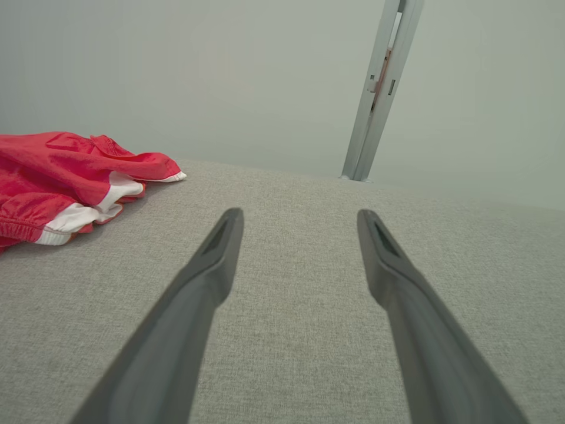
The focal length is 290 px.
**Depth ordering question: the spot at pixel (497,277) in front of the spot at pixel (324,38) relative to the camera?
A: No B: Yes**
B

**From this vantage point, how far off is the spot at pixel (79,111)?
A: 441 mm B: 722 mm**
B

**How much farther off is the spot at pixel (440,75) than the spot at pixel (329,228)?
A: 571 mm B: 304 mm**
B

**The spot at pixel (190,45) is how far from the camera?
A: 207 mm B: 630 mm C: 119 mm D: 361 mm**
B

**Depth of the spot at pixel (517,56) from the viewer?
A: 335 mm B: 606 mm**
B

